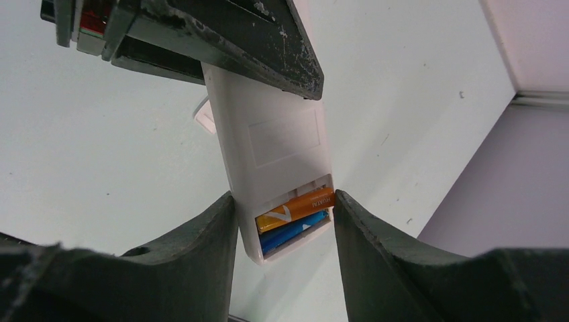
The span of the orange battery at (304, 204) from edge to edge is 0.4 inches.
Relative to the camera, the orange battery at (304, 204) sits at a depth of 5.4 inches.
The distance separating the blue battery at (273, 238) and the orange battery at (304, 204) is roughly 0.9 inches.
